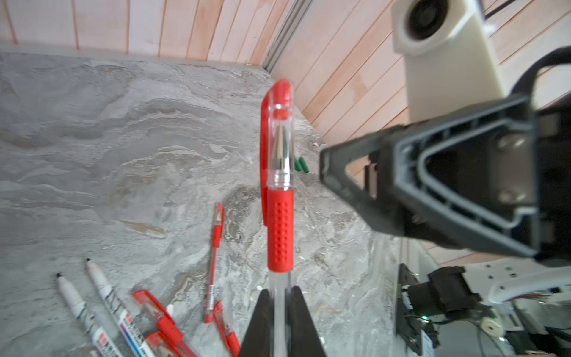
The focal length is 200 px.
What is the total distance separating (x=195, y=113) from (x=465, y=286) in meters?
0.60

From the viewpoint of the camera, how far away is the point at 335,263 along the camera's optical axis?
0.41 meters

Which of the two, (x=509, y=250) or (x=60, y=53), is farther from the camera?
(x=60, y=53)

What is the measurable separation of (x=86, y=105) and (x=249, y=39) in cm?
47.1

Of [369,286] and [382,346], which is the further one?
[369,286]

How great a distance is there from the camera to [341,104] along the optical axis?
26.95 inches

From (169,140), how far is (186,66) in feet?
0.71

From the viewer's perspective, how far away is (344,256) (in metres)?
0.43

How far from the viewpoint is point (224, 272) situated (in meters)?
0.27

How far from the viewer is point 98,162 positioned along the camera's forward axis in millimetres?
248

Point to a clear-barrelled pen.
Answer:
(279, 222)

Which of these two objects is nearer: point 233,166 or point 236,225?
point 236,225

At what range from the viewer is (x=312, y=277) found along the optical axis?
1.160 feet

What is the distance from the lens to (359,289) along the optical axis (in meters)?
0.41

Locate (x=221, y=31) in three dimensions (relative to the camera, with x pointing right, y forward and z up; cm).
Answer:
(-14.8, 50.5, 35.6)

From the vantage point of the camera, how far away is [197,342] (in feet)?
0.71

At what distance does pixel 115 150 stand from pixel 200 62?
0.33 meters

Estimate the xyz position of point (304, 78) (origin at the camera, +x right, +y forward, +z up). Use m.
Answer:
(0.084, 0.704, 0.342)
